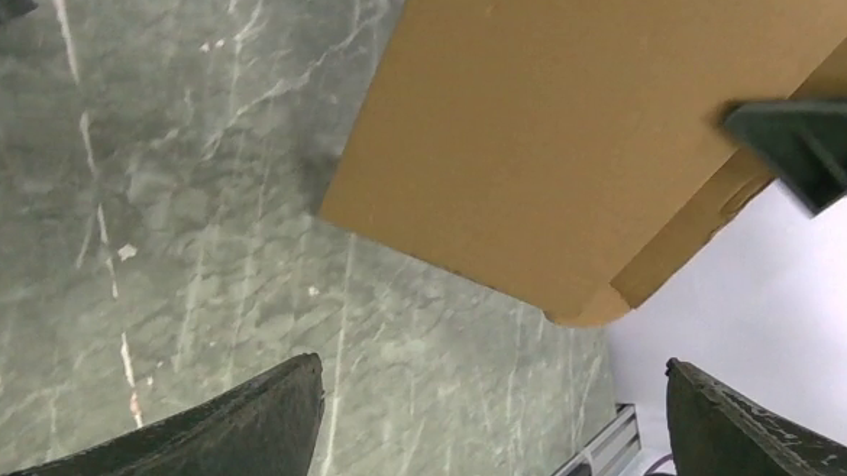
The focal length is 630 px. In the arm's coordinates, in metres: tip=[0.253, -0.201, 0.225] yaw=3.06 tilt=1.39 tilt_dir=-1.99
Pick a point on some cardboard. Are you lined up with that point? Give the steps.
Cardboard: pixel (543, 170)
Going straight down, the gripper lands at: (34, 412)
Error right in the image: about 0.133 m
Error up in the image: about 0.131 m
Image right, in the arm's axes = (cos(yaw), sin(yaw)) = (cos(3.06), sin(3.06)) = (-0.997, 0.082)
Image up, in the arm's axes = (-sin(yaw), cos(yaw)) = (-0.082, -0.997)
Move = error right * image right + error up * image up = 0.133 * (-0.997, 0.082) + 0.131 * (-0.082, -0.997) = (-0.143, -0.120) m
Goal = tip + move = (0.253, -0.201) + (-0.143, -0.120) = (0.110, -0.321) m
Length of the move = sqrt((-0.143)^2 + (-0.120)^2) = 0.187 m
Lined up (within 0.02 m)? 0.187 >= 0.02, so no
